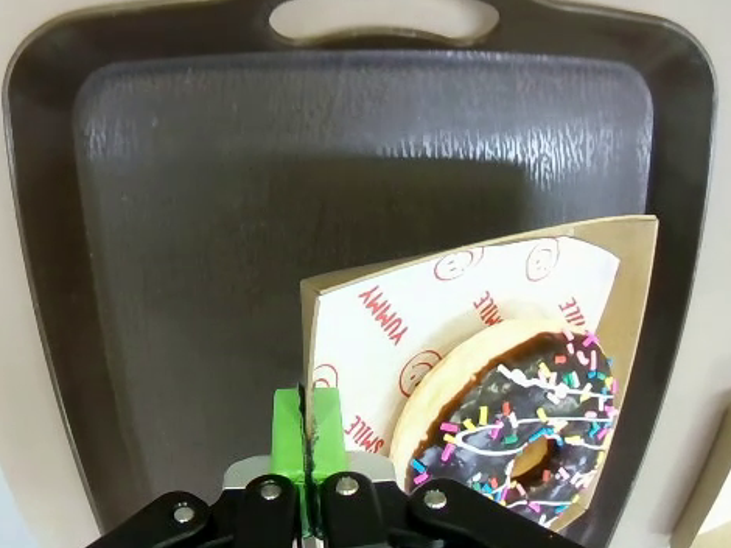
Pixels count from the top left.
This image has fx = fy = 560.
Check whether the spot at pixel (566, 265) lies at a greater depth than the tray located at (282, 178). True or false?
false
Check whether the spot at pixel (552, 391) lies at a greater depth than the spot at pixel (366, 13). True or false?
false
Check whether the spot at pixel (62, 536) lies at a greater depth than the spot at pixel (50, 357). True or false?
true
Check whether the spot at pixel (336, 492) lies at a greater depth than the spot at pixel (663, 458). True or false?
false
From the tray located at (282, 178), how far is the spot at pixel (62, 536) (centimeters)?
It comes to 25.8 centimeters.
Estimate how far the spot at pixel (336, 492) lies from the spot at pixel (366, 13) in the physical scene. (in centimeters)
17.4 centimeters or so.
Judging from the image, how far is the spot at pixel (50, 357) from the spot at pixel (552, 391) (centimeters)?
roughly 20.4 centimeters
